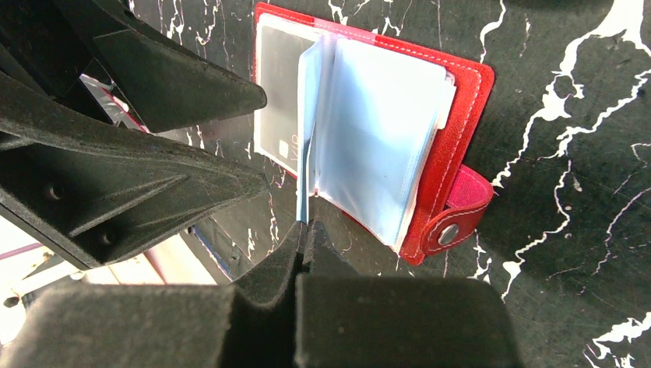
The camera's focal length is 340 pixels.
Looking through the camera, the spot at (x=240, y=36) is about ten inches away.
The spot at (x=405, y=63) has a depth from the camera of six inches.
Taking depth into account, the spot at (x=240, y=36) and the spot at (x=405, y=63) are six inches apart.
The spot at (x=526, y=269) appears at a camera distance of six inches.
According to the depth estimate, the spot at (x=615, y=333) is five inches from the camera.
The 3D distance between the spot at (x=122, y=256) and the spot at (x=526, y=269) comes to seven inches.
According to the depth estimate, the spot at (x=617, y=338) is five inches from the camera.
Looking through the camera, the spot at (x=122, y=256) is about six inches away.
